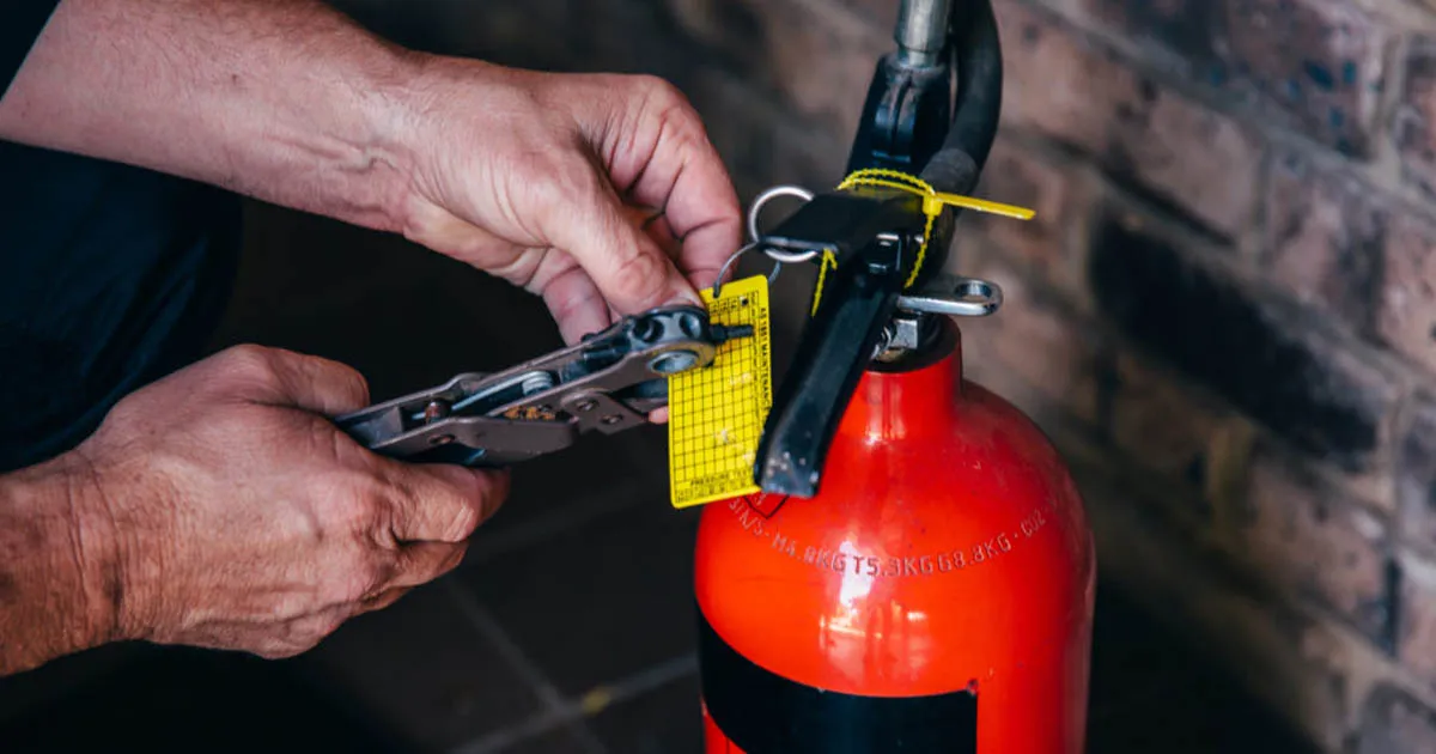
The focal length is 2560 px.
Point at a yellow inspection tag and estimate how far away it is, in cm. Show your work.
Pixel: (723, 403)
Edges: (697, 504), (754, 278)
Size in pixels = √((754 − 697)² + (504 − 278)²) = 233 px
Actual size ≈ 7.8 cm
Depth = focal length × actual size / size in pixels = 2560 × 7.8 / 233 = 85.7 cm
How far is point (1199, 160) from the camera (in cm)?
114.6
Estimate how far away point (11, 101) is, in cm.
100.7
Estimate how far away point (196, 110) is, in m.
1.010
